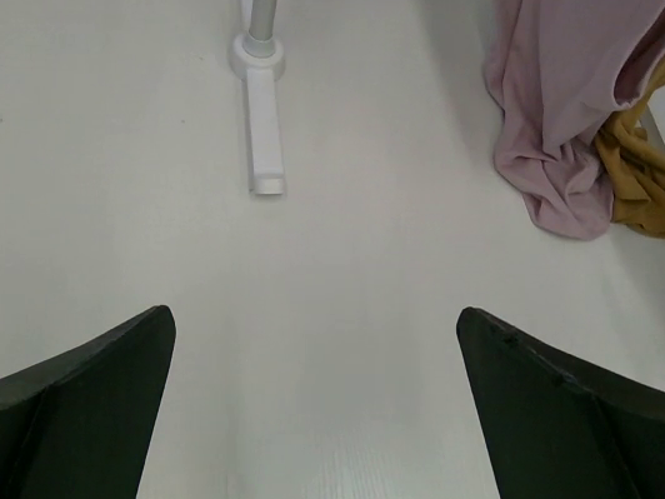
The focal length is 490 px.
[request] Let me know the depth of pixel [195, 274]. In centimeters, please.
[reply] About 43 centimeters.
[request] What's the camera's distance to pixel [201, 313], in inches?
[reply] About 16 inches.
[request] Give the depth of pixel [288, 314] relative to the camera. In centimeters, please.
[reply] About 43 centimeters.
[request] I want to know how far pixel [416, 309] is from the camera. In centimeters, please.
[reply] About 46 centimeters.
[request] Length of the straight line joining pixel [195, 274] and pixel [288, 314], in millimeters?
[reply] About 90 millimeters.
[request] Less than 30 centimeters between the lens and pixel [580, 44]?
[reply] Nope.
